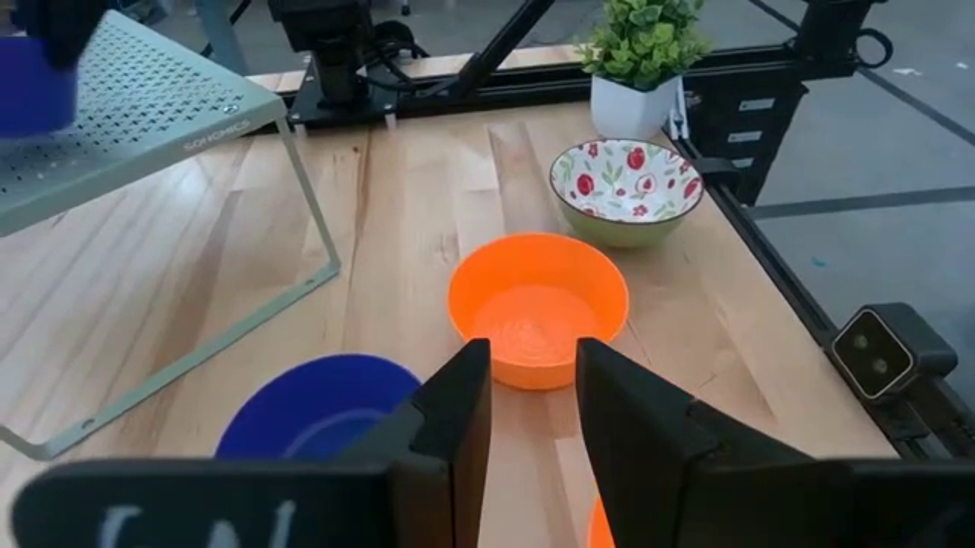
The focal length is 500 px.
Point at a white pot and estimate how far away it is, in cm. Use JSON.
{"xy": [631, 111], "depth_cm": 49.4}
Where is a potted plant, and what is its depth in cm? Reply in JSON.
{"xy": [645, 47], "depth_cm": 44.0}
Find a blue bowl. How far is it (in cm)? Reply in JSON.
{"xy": [38, 89], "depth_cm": 25.2}
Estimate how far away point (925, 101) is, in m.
2.213
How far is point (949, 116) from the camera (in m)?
2.110
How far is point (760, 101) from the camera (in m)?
0.622
